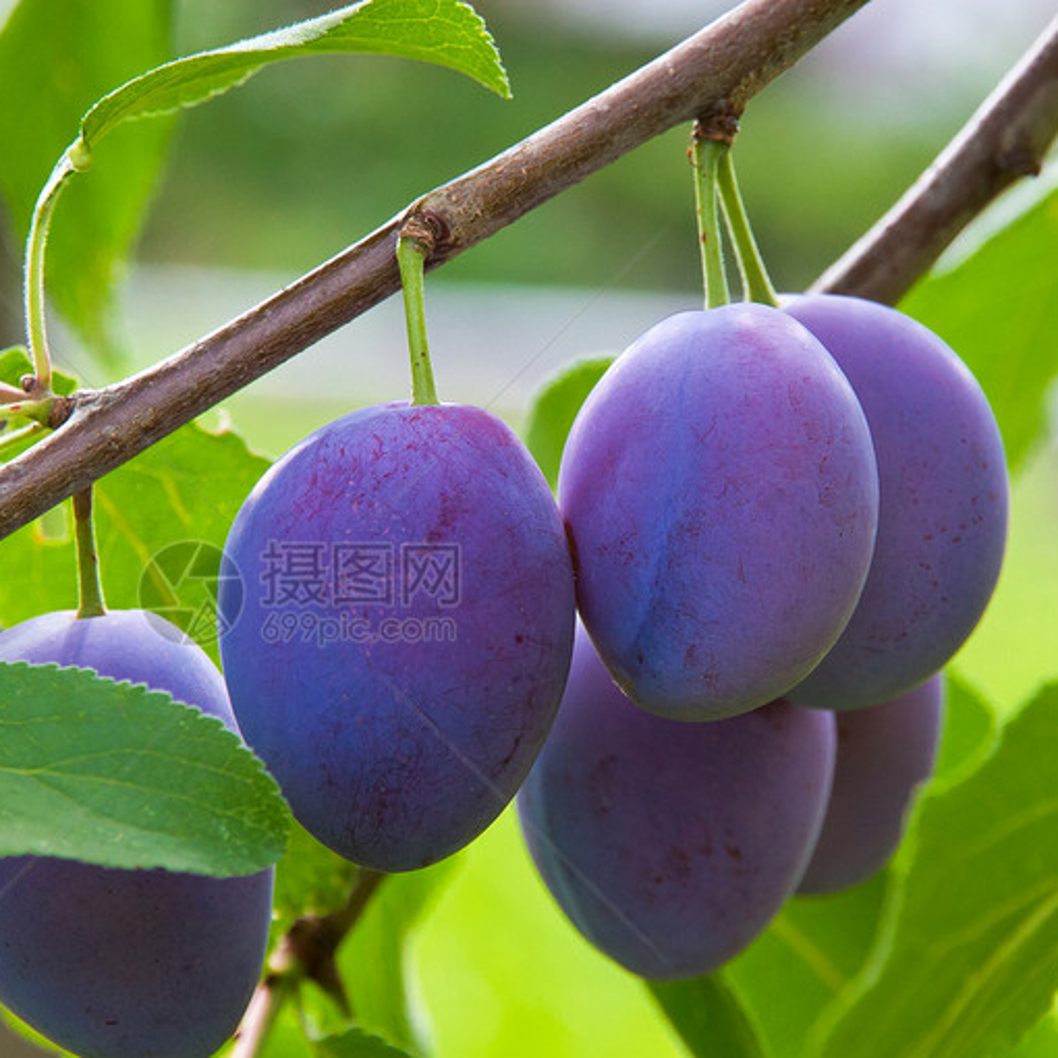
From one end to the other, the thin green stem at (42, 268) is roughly 26 millimeters.
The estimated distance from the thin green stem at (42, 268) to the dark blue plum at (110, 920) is 79 millimeters.
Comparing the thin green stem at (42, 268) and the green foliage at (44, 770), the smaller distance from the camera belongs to the green foliage.
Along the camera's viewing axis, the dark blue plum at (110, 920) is 276 millimeters out.
